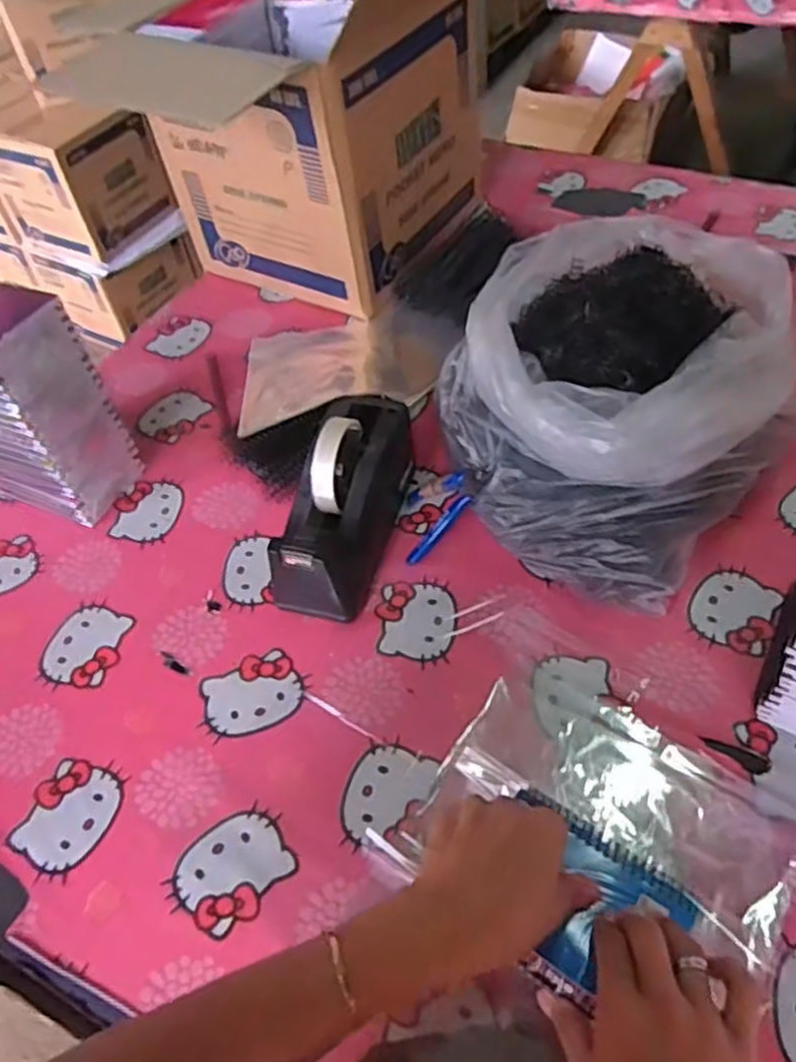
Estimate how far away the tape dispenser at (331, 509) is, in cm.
69.0
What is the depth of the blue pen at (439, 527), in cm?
68.5
